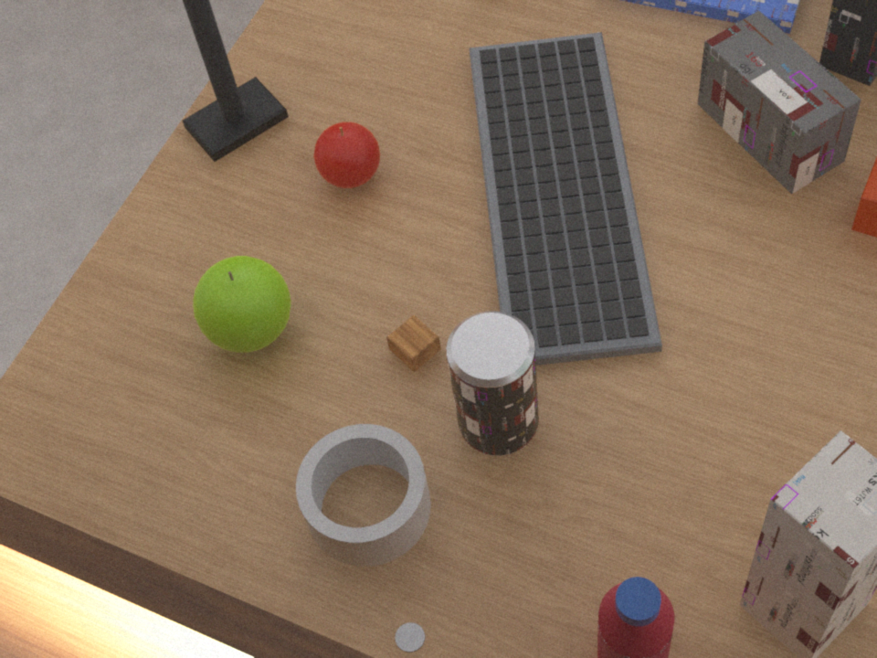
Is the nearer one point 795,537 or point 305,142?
point 795,537

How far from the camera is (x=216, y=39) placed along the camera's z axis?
3.854 ft

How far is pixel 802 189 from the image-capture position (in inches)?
46.46

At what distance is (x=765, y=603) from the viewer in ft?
3.10

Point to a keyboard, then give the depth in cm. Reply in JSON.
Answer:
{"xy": [562, 199], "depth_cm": 117.7}

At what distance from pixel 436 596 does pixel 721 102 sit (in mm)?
521

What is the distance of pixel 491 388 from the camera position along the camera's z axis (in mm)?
970

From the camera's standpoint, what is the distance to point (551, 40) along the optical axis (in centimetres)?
128.3

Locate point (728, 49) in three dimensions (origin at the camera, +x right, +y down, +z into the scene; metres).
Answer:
(0.255, -0.245, 1.163)

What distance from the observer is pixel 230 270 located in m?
1.10

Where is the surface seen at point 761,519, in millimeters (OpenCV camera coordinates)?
(249, 147, 1020)

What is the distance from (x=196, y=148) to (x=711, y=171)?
486 millimetres

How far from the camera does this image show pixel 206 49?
118.0 cm

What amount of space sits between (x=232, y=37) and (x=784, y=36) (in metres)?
1.48

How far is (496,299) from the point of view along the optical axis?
1148 mm

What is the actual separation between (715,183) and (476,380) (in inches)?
14.09

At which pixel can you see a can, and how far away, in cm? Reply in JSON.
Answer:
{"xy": [494, 382], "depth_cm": 96.7}

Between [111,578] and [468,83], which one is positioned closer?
[111,578]
